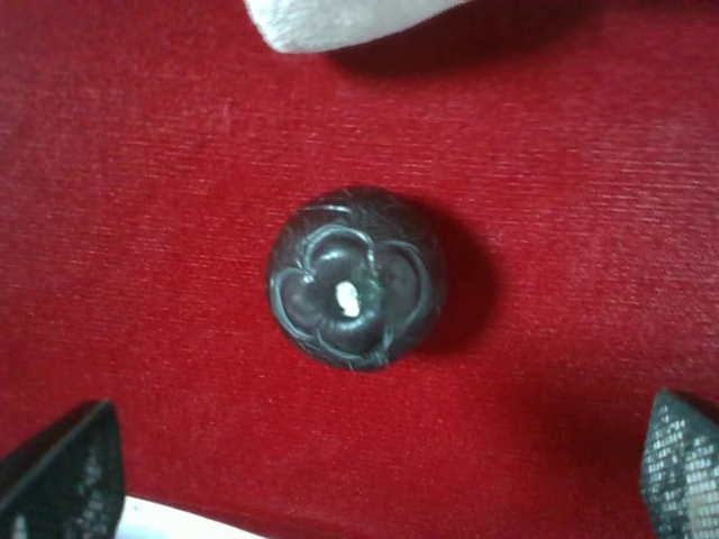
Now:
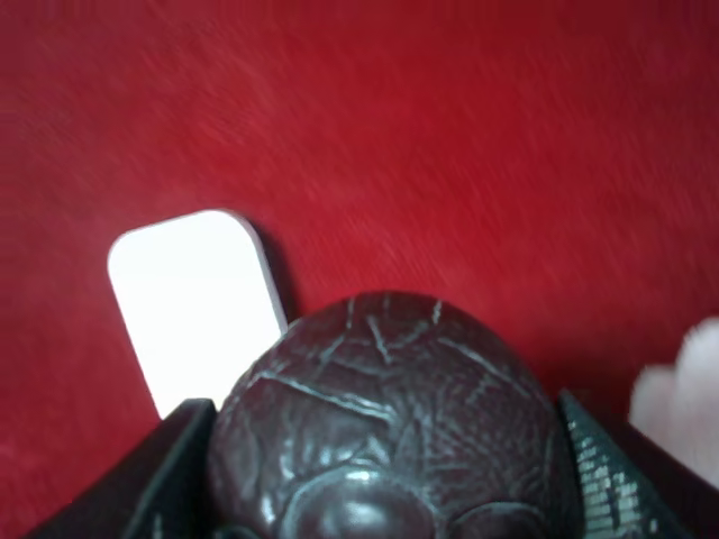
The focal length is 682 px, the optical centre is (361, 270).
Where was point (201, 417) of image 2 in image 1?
on the gripper
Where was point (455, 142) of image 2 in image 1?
out of view
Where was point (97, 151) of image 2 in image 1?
out of view
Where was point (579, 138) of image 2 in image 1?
out of view
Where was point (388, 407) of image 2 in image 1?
moved
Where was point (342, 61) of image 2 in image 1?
out of view
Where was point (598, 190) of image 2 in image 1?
out of view
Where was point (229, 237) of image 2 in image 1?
out of view
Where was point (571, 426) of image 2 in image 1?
on the gripper
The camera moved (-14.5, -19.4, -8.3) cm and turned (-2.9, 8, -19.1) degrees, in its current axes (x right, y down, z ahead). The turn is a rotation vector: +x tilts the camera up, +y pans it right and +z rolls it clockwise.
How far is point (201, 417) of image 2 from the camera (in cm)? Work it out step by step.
Match in image 1: it moves with the camera, so can't triangulate
Estimated depth ≈ 9.8 cm
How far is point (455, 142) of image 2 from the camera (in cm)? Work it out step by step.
Match in image 1: out of view, so can't triangulate
Estimated depth ≈ 27.6 cm
